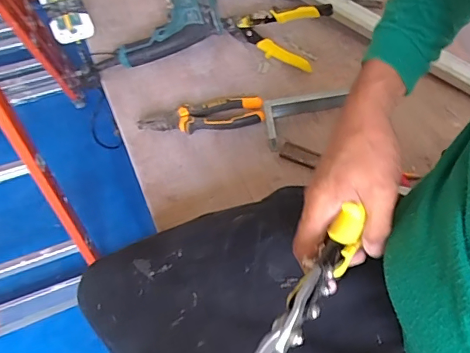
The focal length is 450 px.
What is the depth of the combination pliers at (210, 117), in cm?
71.0
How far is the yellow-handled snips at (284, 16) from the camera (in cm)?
80.2
